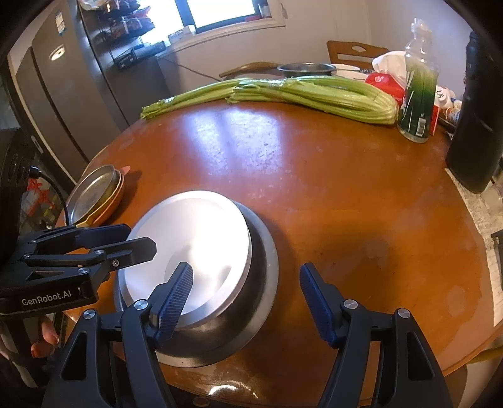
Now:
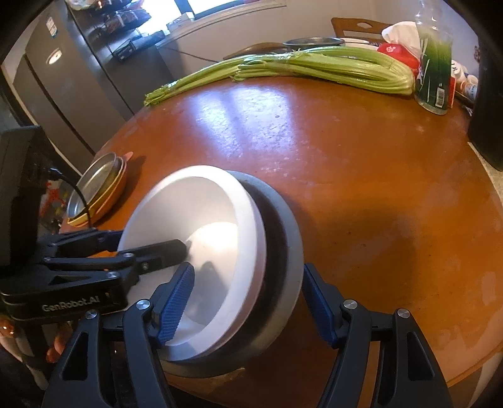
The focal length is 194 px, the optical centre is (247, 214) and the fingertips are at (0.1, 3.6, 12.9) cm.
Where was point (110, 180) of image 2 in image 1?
[109, 193]
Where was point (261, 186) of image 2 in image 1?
[246, 213]
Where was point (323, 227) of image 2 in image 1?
[300, 248]
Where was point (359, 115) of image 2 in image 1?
[341, 145]
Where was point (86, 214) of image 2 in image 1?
[85, 222]
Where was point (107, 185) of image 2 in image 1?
[106, 197]
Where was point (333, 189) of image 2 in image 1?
[311, 215]
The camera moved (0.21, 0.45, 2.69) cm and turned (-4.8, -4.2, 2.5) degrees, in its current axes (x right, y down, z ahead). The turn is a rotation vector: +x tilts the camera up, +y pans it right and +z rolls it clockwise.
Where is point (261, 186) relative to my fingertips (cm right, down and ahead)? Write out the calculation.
Match in image 1: (246, 213)
Lens distortion: too large to triangulate
Estimated depth ~ 12.2 cm
Right of the camera = (x - centre x) * depth / focal length = (261 - 247) * 12.2 / 194 = 0.9 cm
Down from the camera = (y - centre y) * depth / focal length = (186 - 214) * 12.2 / 194 = -1.8 cm
Offset = (right, down, depth) - fingertips = (0.9, -1.8, 12.2) - (0.1, 3.6, 12.9) = (0.8, -5.4, -0.7) cm
Between the fingers? no
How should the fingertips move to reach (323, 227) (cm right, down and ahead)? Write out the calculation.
Match in image 1: (300, 248)
Lens distortion: small
Corrected for the turn = (300, 248) rotated by (4.8, 4.2, -2.5) degrees = (316, 229)
Parallax in x = 316 - 323 = -7 px, too small to triangulate
Estimated depth ~ 14.3 cm
Right of the camera ~ 5.9 cm
Down from the camera ~ 1.0 cm
Offset = (right, down, depth) - fingertips = (5.9, 1.0, 14.3) - (0.1, 3.6, 12.9) = (5.8, -2.6, 1.4) cm
Between the fingers? no
